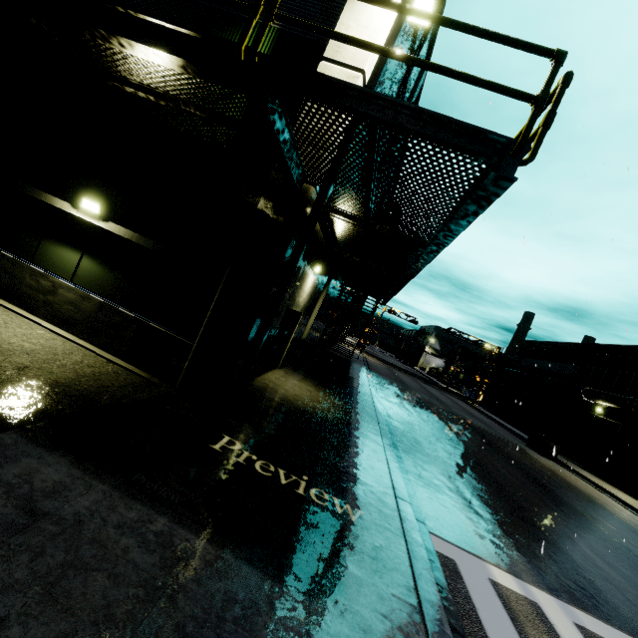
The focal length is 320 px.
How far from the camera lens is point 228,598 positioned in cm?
279

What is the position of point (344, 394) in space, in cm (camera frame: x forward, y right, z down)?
(1333, 106, 314)

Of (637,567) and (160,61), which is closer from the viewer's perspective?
(160,61)

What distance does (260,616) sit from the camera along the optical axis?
9.06 ft

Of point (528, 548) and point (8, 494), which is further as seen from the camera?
point (528, 548)

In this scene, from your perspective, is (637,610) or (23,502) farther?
(637,610)

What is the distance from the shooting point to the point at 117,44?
3996 mm

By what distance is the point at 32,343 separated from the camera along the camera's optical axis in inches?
242

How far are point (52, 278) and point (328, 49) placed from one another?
25.7 ft

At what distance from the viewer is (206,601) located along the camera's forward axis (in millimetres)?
2688

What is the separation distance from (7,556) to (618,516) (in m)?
21.4

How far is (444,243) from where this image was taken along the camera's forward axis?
18.7 ft

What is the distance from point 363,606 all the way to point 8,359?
251 inches

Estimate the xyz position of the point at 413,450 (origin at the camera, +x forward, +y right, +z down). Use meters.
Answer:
(10.72, 3.17, 4.40)

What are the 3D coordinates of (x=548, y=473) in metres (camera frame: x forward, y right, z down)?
(17.91, 12.90, 8.65)

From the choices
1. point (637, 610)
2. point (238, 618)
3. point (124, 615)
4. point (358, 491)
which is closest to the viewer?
point (124, 615)

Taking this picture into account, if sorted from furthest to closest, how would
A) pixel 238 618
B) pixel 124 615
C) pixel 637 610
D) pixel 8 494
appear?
pixel 637 610
pixel 8 494
pixel 238 618
pixel 124 615

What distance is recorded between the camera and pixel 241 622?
2.65 metres

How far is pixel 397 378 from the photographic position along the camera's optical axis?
3512 centimetres

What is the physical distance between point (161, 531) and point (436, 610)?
10.5 feet

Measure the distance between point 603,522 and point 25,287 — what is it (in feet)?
66.7

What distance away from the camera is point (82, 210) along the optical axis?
729cm

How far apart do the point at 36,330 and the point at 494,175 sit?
28.6ft
